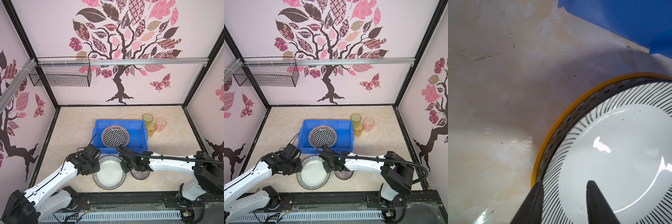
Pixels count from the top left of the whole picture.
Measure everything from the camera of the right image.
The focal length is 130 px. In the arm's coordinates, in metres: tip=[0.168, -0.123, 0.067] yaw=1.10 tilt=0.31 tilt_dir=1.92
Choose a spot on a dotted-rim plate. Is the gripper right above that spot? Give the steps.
Dotted-rim plate: pixel (574, 111)
Going straight down, the gripper lands at: (554, 164)
Gap right in the image: about 0.016 m
Gap up in the image: about 0.048 m
Image right, in the arm's axes = (cos(yaw), sin(yaw)) = (cos(1.10), sin(1.10)) = (0.454, 0.891)
Image up, in the arm's axes = (-sin(yaw), cos(yaw)) = (-0.891, 0.454)
Move = gap right * image right + gap up * image up = 0.016 * (0.454, 0.891) + 0.048 * (-0.891, 0.454) = (-0.036, 0.036) m
Goal = tip + move = (0.168, -0.123) + (-0.036, 0.036) = (0.132, -0.087) m
Distance to move = sqrt((-0.036)^2 + 0.036^2) = 0.051 m
Lined up (within 0.02 m)? 0.051 >= 0.02, so no
